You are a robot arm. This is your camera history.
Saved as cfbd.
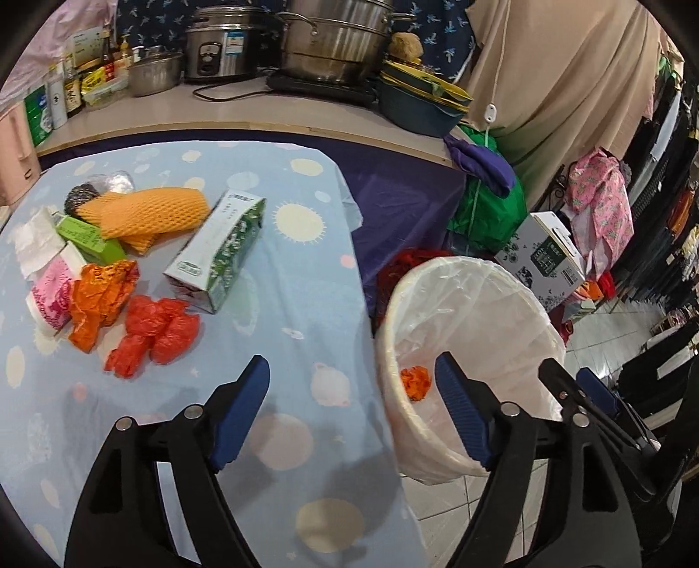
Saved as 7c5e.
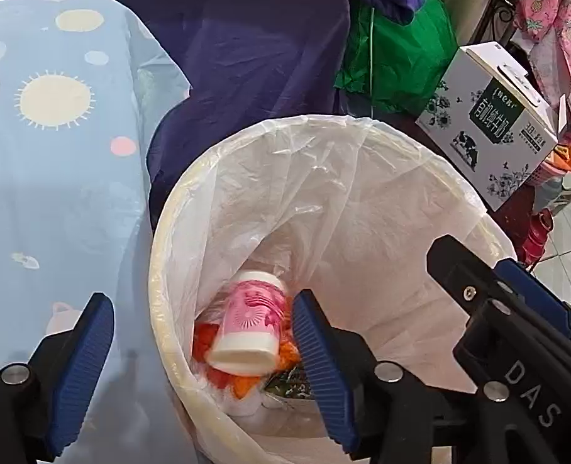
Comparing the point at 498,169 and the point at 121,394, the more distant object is the point at 498,169.
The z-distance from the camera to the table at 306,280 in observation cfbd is 270 millimetres.
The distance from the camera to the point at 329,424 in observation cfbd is 194 millimetres.
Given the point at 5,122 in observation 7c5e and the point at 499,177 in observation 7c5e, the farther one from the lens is the point at 499,177 in observation 7c5e.
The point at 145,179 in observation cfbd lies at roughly 287 millimetres from the camera.
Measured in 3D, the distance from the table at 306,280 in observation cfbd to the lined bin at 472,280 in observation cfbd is 208 millimetres.
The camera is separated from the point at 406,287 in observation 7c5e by 342 millimetres.
